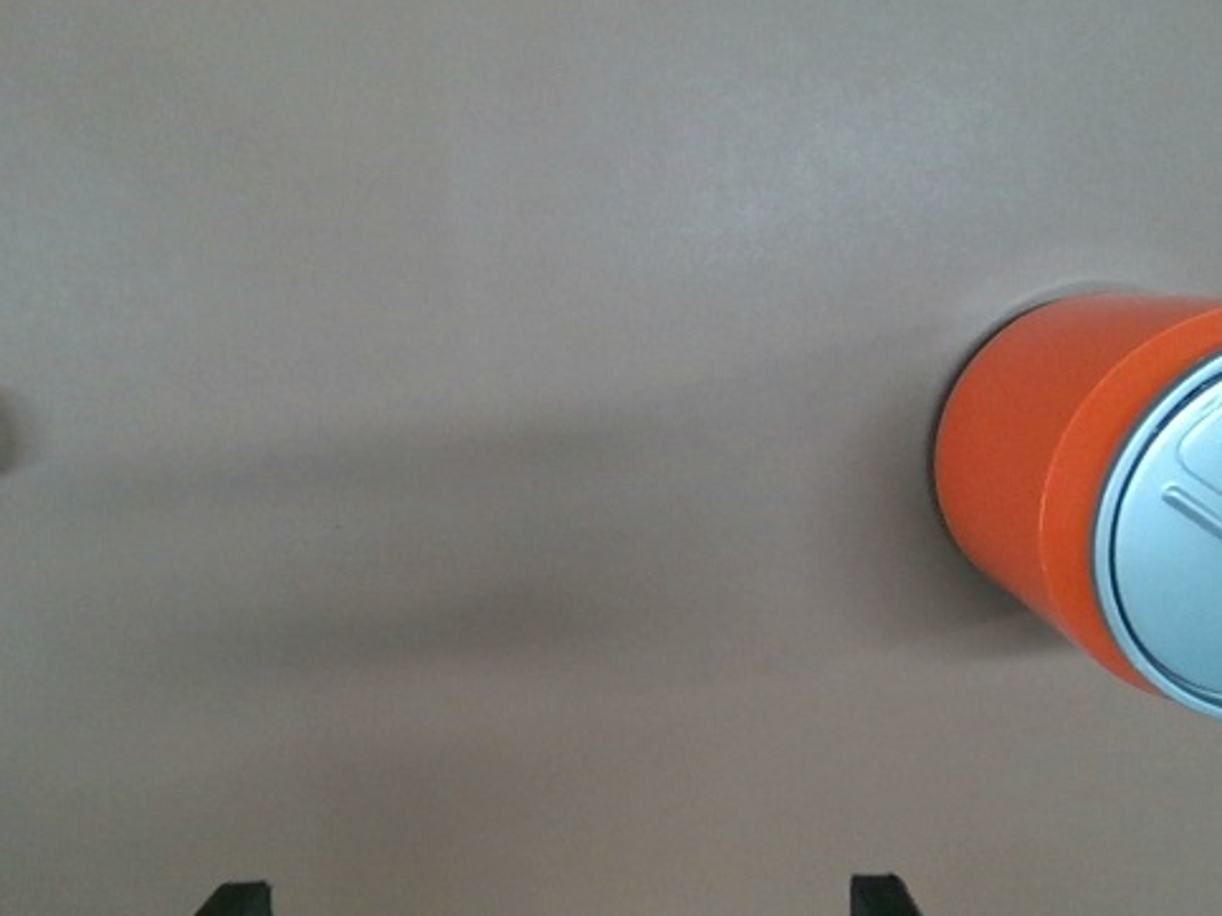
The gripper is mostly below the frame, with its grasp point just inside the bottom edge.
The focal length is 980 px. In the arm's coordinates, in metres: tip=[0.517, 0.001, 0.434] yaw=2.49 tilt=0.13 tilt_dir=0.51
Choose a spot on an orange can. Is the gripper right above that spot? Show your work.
Orange can: at (1192, 479)
Going straight down, the gripper lands at: (641, 463)
Gap right in the image ≈ 0.223 m
Gap up in the image ≈ 0.026 m
Image right, in the arm's axes = (cos(yaw), sin(yaw)) = (cos(2.49), sin(2.49)) = (-0.795, 0.606)
Image up, in the arm's axes = (-sin(yaw), cos(yaw)) = (-0.606, -0.795)
Move = gap right * image right + gap up * image up = 0.223 * (-0.795, 0.606) + 0.026 * (-0.606, -0.795) = (-0.193, 0.114) m
Goal = tip + move = (0.517, 0.001) + (-0.193, 0.114) = (0.324, 0.115) m
Length of the move = sqrt((-0.193)^2 + 0.114^2) = 0.224 m
Lined up (within 0.02 m)? 0.224 >= 0.02, so no
